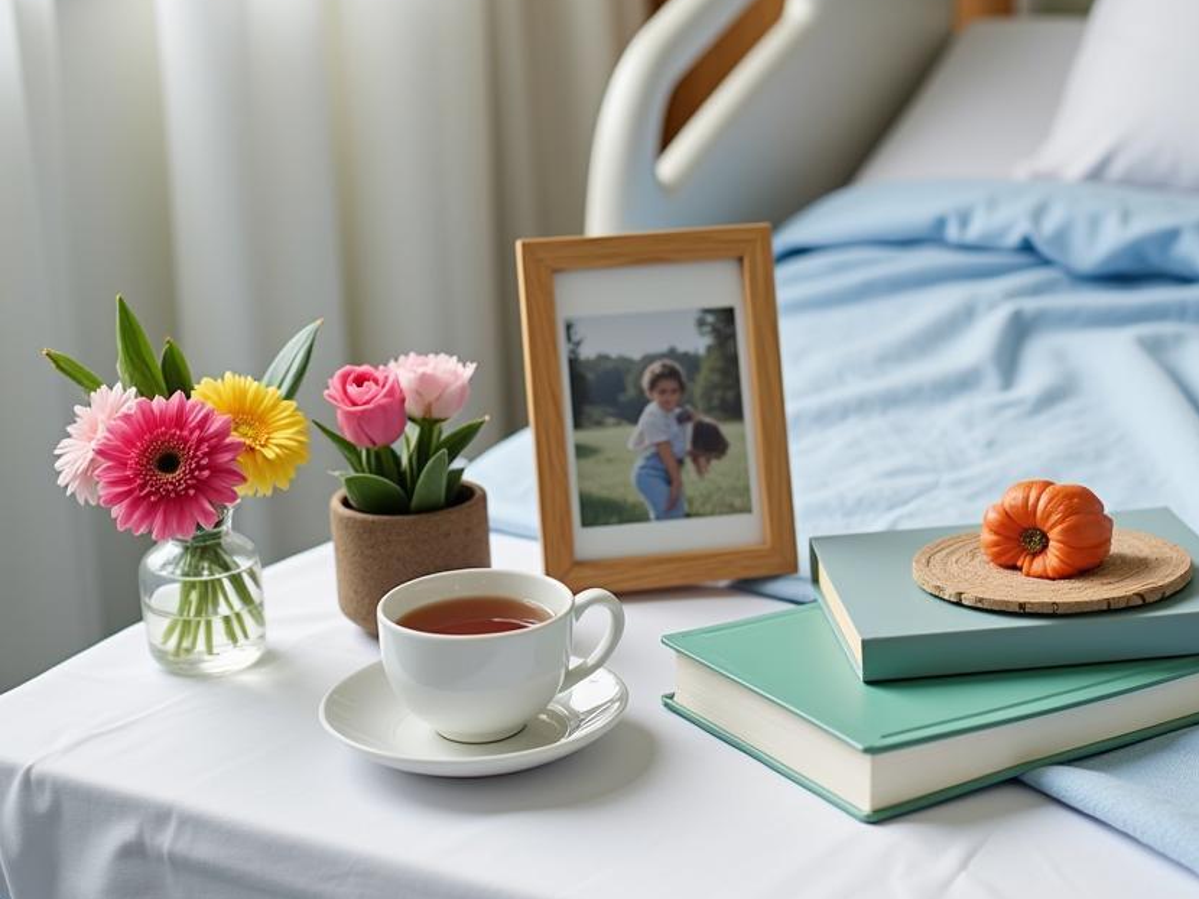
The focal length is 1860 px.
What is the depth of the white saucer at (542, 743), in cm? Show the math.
Endpoints: (319, 708), (620, 720)
Real size ≈ 14.9 cm
Size in the image = √((620 − 319)² + (720 − 708)²) = 301 px
Depth = focal length × real size / size in the image = 1860 × 14.9 / 301 = 92.1 cm
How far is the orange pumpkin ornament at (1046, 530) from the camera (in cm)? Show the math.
Endpoints: (979, 530), (1113, 530)
Real size ≈ 6.8 cm
Size in the image = 1113 − 979 = 134 px
Depth = focal length × real size / size in the image = 1860 × 6.8 / 134 = 94.4 cm
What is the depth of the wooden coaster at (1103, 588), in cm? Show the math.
Endpoints: (914, 576), (1193, 569)
Real size ≈ 14.1 cm
Size in the image = √((1193 − 914)² + (576 − 569)²) = 279 px
Depth = focal length × real size / size in the image = 1860 × 14.1 / 279 = 94.0 cm
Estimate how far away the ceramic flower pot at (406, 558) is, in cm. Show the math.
Endpoints: (333, 557), (491, 557)
Real size ≈ 8.9 cm
Size in the image = 491 − 333 = 158 px
Depth = focal length × real size / size in the image = 1860 × 8.9 / 158 = 104.8 cm
